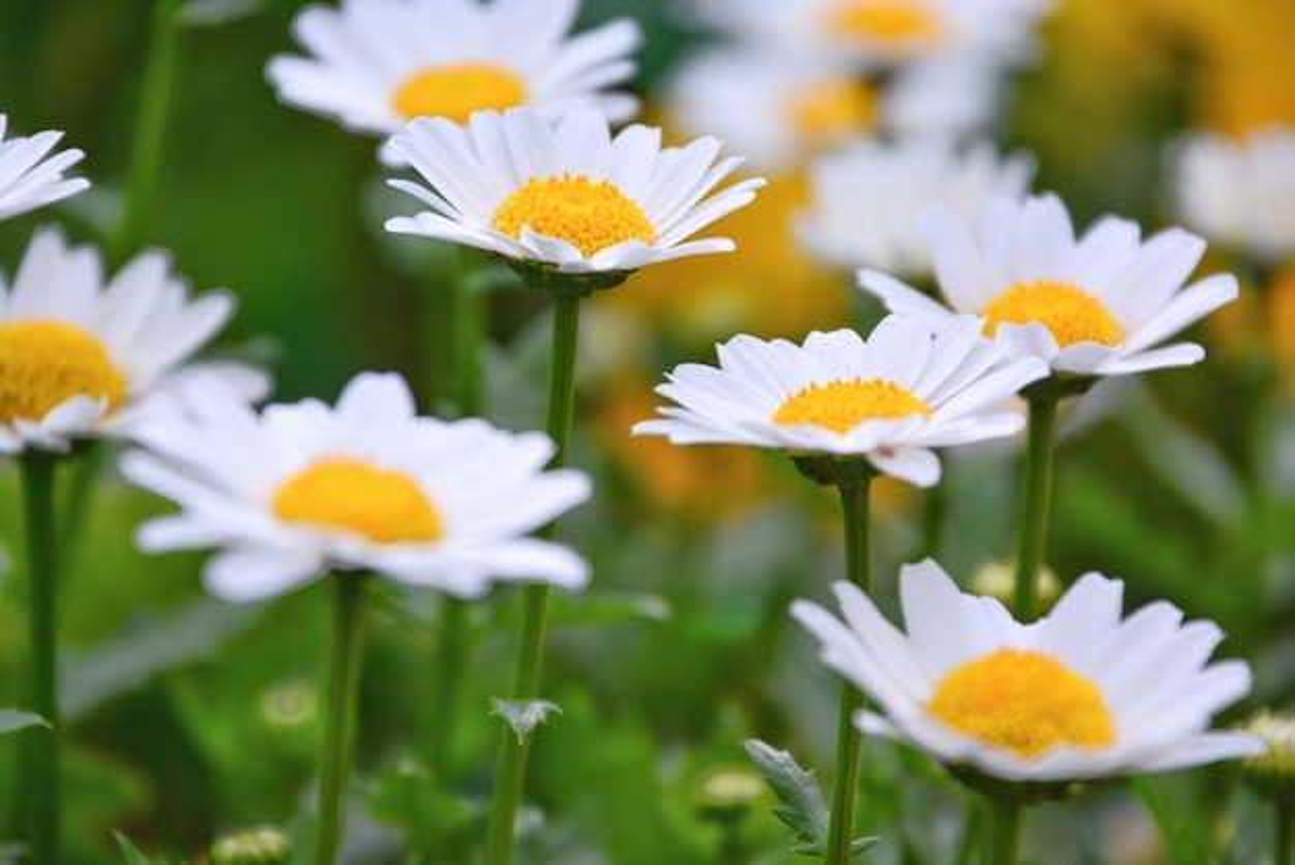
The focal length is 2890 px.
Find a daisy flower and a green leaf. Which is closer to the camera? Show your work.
Daisy flower: pixel (350, 493), depth ≈ 21.5 cm
Green leaf: pixel (149, 652), depth ≈ 32.2 cm
Compare the depths: 21.5 < 32.2
Answer: daisy flower
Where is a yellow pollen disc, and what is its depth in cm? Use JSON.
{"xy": [1022, 704], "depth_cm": 22.0}
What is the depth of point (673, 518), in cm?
41.4
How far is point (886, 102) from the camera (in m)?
0.439
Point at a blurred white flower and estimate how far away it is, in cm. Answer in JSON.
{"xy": [1066, 286], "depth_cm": 26.2}
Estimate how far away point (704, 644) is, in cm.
34.8
